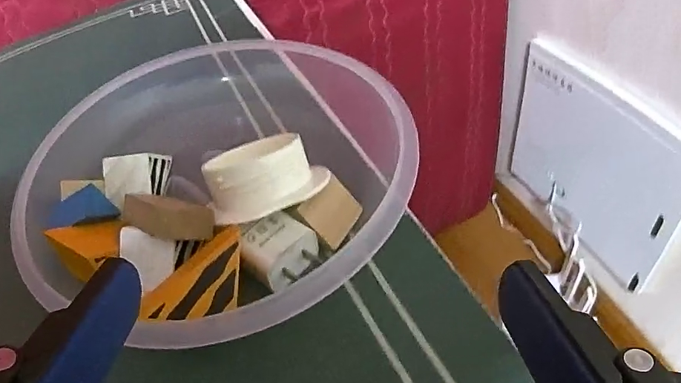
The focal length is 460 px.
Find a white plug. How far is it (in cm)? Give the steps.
Pixel: (276, 246)
Edges: (250, 272), (300, 222)
Apparent size = √((300 − 250)² + (272 − 222)²) = 71 px
Real size ≈ 3.1 cm
Depth = focal length × real size / apparent size = 460 × 3.1 / 71 = 20.1 cm
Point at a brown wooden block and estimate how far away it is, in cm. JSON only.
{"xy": [168, 216], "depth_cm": 18.5}
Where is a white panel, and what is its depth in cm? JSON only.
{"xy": [606, 164], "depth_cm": 67.2}
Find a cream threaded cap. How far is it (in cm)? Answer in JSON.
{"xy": [261, 175], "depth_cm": 19.3}
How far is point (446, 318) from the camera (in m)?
0.18
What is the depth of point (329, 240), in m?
0.21
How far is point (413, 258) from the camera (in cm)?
20.8
